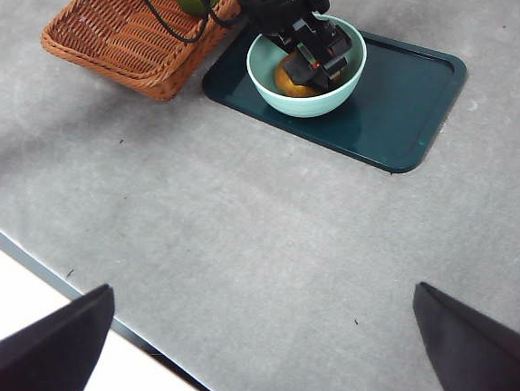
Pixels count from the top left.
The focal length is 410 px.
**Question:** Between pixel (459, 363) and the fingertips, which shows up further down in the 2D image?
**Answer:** Pixel (459, 363) is further down in the 2D image.

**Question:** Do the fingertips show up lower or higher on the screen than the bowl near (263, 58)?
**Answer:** The fingertips are lower in the photo.

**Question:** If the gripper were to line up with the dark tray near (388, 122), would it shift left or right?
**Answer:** It's right for the dark tray near (388, 122).

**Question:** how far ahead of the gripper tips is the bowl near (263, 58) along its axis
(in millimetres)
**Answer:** 358 millimetres in the pointing direction.

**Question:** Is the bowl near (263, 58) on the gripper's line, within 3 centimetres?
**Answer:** No

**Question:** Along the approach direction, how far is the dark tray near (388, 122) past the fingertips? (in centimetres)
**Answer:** Close to 32.2 centimetres.

